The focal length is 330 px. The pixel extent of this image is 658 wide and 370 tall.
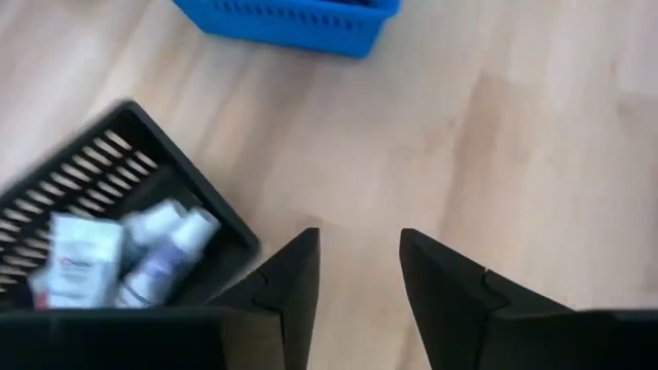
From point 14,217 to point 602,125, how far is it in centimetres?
35.7

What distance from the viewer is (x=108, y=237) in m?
0.175

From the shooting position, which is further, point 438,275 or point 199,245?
point 199,245

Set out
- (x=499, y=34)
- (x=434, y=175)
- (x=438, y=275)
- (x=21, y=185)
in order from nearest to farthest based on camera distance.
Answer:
(x=438, y=275) < (x=21, y=185) < (x=434, y=175) < (x=499, y=34)

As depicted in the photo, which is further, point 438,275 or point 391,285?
point 391,285

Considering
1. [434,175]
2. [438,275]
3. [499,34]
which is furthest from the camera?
[499,34]

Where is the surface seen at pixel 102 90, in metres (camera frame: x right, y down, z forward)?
(-0.164, -0.070, 0.236)

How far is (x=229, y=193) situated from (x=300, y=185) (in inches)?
1.82

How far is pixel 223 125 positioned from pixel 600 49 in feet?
0.908

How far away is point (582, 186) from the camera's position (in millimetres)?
214

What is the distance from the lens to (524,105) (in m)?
0.229

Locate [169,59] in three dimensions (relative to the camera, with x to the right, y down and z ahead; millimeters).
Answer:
(-119, -95, 242)

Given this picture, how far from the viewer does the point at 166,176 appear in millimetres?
214

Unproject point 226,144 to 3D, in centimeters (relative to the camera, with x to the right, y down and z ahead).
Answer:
(-7.1, -3.0, 22.4)

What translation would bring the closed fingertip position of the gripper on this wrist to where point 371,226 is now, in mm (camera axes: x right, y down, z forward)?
(15, 5, 100)

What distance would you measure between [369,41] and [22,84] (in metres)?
0.249

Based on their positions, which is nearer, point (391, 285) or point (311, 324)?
point (311, 324)

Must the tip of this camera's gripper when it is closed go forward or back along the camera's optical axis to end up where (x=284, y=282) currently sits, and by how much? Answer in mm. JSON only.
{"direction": "back", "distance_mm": 39}

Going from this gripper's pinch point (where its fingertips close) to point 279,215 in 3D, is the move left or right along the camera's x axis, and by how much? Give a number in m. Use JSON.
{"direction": "left", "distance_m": 0.043}

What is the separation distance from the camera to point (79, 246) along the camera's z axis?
174 mm

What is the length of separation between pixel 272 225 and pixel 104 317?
176 mm

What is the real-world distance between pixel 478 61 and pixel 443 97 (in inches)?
1.59

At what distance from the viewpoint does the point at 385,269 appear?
20.2 cm

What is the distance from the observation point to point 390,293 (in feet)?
0.653

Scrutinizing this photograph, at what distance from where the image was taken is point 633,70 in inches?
9.27

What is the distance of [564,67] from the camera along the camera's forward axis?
23.7cm

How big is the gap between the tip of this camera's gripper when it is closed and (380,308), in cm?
10.4
